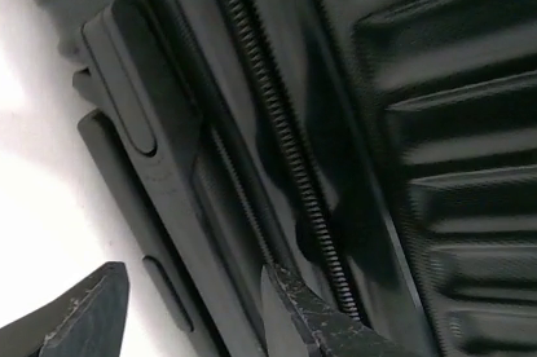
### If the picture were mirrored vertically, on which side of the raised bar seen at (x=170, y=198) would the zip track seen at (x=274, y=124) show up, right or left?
Right.

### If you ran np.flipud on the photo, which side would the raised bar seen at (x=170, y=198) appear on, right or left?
Left.

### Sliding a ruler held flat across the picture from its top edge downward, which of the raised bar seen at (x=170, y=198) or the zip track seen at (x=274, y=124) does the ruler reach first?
The zip track.

